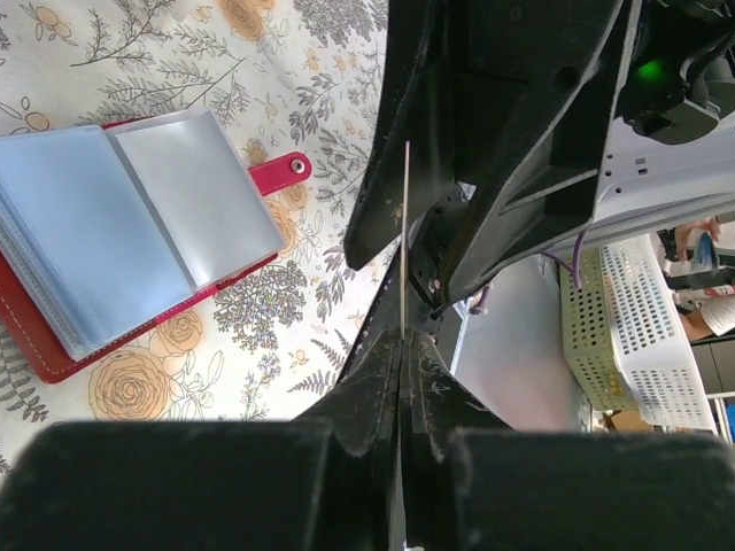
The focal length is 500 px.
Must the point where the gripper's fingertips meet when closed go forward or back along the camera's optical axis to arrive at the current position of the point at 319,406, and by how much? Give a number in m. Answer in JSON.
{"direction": "back", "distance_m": 0.061}

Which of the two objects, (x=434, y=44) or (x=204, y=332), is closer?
(x=434, y=44)

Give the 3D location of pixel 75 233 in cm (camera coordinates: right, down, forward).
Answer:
(-13.0, -1.9, 23.2)

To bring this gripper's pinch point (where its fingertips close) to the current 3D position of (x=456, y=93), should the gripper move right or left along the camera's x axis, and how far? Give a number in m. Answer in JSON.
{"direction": "right", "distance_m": 0.025}

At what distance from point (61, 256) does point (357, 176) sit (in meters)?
0.276

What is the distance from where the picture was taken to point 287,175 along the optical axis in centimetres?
34.8

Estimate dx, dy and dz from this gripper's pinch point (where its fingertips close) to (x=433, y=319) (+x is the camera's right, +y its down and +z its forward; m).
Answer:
(0.055, 0.024, 0.338)

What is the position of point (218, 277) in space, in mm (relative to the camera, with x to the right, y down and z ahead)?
(-84, 1, 290)

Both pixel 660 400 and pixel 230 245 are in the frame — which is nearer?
pixel 230 245

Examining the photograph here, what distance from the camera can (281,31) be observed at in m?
0.422

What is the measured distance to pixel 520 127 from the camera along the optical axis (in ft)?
0.512

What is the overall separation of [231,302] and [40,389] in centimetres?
11.0

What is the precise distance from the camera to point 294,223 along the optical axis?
1.221 ft

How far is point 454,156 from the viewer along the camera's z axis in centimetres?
21.5

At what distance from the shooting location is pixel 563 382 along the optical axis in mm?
789

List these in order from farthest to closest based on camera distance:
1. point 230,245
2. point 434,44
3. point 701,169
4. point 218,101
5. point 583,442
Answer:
point 701,169 > point 218,101 > point 230,245 > point 434,44 > point 583,442

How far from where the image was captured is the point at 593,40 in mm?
144

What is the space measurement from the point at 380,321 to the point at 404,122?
263 mm

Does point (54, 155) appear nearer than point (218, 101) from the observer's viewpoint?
Yes

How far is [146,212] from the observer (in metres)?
0.265

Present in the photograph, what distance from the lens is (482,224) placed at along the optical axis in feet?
0.523

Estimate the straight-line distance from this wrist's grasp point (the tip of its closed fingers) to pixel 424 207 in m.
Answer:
0.078

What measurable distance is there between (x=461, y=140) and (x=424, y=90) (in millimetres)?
37

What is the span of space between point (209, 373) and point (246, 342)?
0.106ft

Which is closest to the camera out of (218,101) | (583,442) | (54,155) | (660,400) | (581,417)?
(583,442)

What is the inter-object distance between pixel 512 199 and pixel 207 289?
0.193 meters

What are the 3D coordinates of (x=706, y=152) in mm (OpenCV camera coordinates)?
(299, -109, 408)
